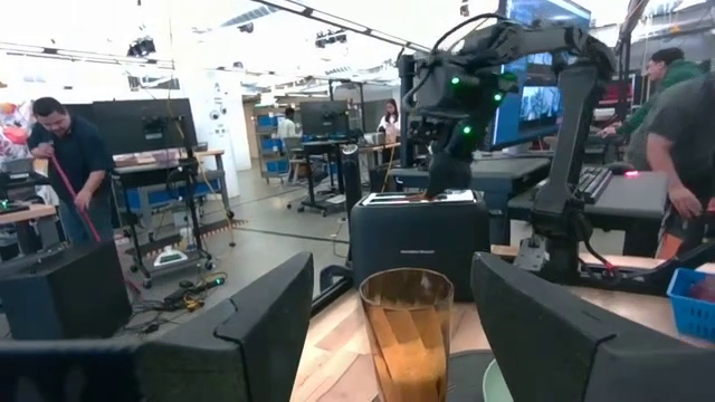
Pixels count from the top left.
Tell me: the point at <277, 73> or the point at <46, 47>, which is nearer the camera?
point at <46, 47>
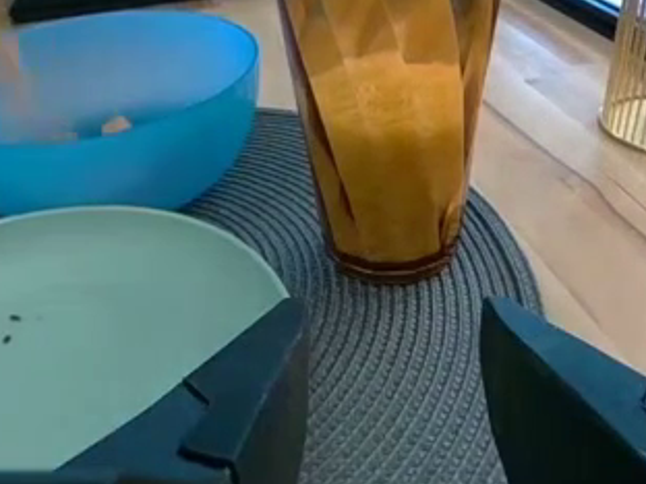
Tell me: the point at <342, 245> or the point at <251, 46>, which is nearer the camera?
point at <342, 245>
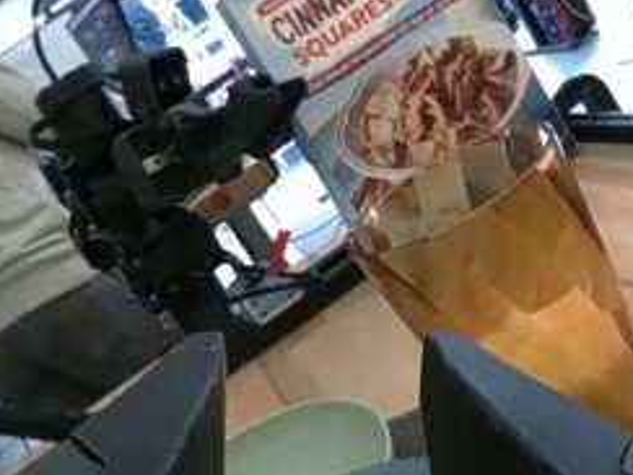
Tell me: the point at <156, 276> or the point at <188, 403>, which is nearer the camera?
point at <188, 403>
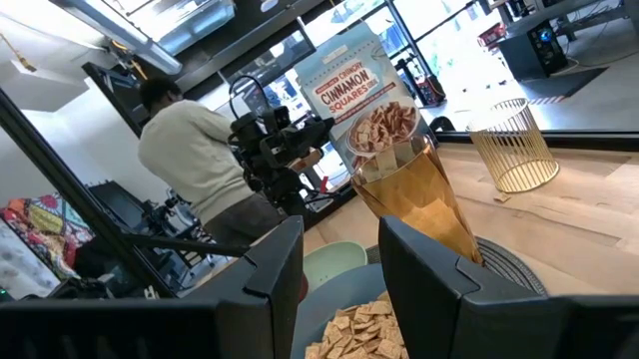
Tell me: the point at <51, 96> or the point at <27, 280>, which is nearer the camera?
point at <27, 280>
